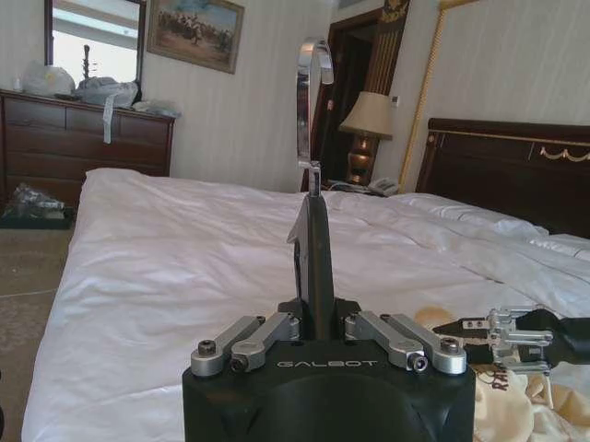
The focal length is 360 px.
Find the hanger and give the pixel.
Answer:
(317, 249)

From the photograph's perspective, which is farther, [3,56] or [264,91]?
[264,91]

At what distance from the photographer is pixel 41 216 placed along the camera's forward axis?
8.403ft

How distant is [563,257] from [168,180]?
61.93 inches

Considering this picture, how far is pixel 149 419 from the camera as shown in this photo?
1.171 ft

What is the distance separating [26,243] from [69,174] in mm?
733

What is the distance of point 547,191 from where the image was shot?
1.910 m

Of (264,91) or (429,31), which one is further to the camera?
(264,91)

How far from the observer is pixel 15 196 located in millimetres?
2604

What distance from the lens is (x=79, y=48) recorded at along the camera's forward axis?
9.570ft

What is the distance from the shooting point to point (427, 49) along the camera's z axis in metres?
2.696

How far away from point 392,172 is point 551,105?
1.215 m

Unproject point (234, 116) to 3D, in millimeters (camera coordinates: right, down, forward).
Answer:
(-636, -1124, 3707)

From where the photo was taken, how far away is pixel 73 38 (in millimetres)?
2878

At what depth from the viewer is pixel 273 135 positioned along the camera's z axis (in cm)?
396.1

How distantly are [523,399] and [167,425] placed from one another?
1.259ft

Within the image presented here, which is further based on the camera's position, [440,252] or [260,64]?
[260,64]

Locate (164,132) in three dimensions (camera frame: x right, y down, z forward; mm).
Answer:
(-1092, -778, 2985)
